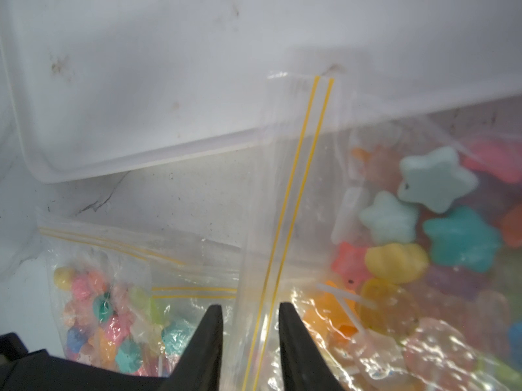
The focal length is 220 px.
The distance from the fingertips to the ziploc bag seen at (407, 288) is 2.7 inches.
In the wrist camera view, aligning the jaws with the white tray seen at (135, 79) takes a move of 3.2 inches left and 3.4 inches up.
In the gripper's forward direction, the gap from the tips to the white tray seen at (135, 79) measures 4.2 inches.
